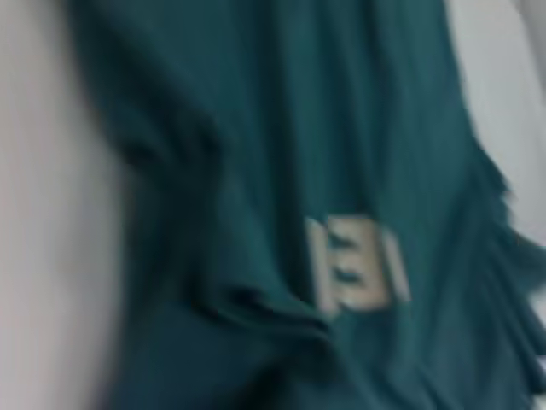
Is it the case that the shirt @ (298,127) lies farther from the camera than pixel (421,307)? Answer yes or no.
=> no
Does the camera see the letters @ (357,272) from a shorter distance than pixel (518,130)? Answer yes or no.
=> yes
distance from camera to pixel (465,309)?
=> 386 mm.
